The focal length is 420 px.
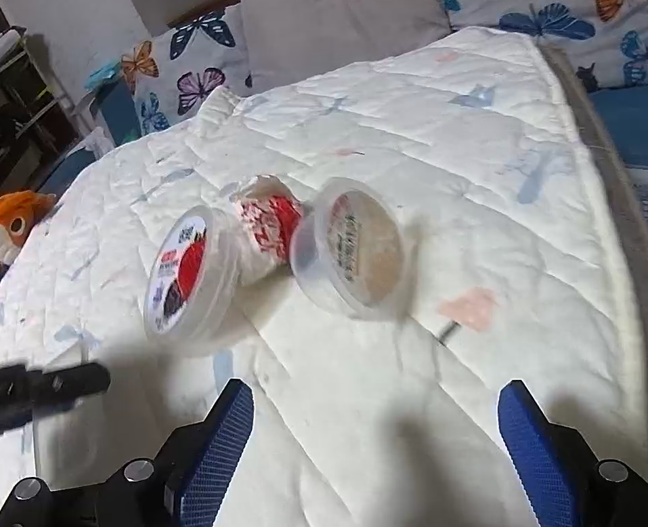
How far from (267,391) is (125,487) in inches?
5.26

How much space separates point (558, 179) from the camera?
0.702 ft

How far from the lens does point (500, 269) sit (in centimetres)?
19.2

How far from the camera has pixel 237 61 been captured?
114.2cm

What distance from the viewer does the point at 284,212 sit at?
0.242 m

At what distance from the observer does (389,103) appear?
36.3 centimetres

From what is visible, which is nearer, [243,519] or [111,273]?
[243,519]

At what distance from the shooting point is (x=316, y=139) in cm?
36.4

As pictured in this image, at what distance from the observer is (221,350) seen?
23.2cm

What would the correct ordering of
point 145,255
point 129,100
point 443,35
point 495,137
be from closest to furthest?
point 495,137 → point 145,255 → point 443,35 → point 129,100

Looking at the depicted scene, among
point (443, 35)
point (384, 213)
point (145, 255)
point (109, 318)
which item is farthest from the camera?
point (443, 35)

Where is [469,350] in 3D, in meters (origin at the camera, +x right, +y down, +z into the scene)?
(0.063, 0.038, 0.170)

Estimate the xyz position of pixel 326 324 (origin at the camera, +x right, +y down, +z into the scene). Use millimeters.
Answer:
(1, 31, 215)

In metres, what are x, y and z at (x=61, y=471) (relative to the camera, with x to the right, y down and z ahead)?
(-0.187, 0.138, 0.220)

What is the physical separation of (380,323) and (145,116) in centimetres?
140.8

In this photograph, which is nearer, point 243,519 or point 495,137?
point 243,519

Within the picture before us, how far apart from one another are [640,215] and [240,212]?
0.773ft

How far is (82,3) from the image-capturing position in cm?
129.4

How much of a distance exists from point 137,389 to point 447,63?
40.1 cm

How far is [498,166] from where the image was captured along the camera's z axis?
0.804 ft

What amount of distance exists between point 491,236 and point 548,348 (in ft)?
0.245

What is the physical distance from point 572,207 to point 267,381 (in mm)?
187

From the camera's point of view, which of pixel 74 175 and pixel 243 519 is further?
pixel 74 175
